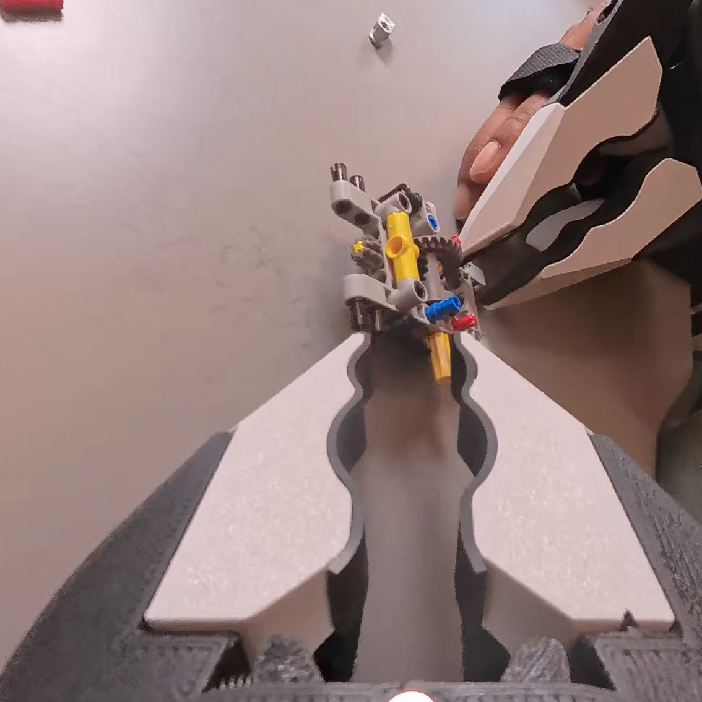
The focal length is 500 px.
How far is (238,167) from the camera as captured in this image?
0.18 m

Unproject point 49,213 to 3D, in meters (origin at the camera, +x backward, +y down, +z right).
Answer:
(-0.140, -0.033, -0.074)

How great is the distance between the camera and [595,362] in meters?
0.25

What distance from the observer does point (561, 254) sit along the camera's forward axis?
0.19 metres

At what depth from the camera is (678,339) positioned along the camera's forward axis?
31.3 centimetres

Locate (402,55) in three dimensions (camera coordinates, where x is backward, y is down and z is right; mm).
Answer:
(-254, -143, 28)

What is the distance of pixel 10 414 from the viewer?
11.9cm

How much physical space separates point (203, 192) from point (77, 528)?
10.2 cm

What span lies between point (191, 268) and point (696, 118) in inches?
7.66

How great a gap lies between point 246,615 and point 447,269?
13.9 centimetres

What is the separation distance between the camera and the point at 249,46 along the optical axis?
20.0 cm

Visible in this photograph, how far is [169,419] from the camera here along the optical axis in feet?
0.44

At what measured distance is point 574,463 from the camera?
0.270ft

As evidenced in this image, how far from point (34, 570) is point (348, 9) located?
249 mm

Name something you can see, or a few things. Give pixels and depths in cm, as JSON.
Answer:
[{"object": "pale counter", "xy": [78, 241], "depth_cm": 14.1}, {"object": "small grey connector", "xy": [382, 30], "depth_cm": 23.8}, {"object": "loose red pin", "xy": [30, 2], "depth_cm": 15.6}, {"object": "lego assembly", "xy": [402, 268], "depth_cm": 15.3}]
